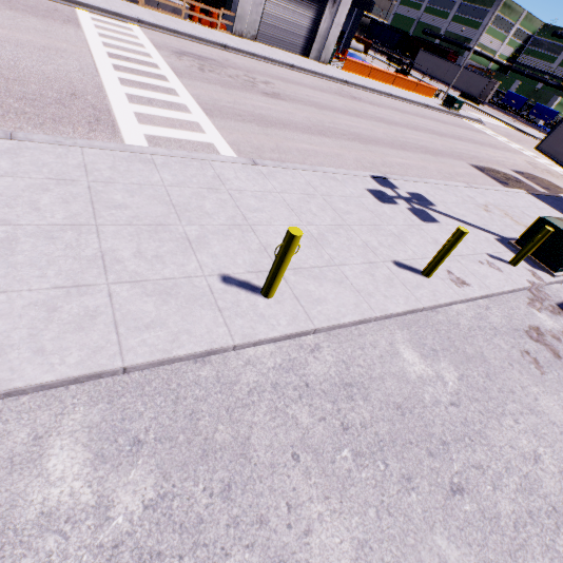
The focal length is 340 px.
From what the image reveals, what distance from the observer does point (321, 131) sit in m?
13.8

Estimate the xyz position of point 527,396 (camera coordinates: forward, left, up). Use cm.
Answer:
(573, -397, -186)

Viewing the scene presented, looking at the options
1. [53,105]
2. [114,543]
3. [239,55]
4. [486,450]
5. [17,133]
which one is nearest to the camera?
[114,543]

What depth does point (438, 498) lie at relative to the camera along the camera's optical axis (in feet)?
12.7

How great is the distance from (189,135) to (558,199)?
18.9m

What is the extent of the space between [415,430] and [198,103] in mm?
11436

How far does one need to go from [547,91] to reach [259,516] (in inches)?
3753

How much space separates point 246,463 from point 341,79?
91.9 feet

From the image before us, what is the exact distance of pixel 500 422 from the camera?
16.7 feet

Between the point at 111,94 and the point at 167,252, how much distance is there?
7310mm

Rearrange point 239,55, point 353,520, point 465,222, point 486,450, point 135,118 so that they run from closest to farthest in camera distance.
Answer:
1. point 353,520
2. point 486,450
3. point 135,118
4. point 465,222
5. point 239,55

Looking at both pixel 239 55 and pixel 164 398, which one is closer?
pixel 164 398

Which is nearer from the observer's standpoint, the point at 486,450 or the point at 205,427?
the point at 205,427

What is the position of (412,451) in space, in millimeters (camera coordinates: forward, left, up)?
(4200, -1567, -2050)

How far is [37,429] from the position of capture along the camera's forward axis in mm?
2952

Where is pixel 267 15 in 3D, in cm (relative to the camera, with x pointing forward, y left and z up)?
(2423, 111, 1944)

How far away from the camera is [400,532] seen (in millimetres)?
3470

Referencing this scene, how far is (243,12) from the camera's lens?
22934mm

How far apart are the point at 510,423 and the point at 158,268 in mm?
5577

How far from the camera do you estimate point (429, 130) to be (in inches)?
893

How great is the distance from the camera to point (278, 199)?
7.50 meters

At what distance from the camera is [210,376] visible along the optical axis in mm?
3944
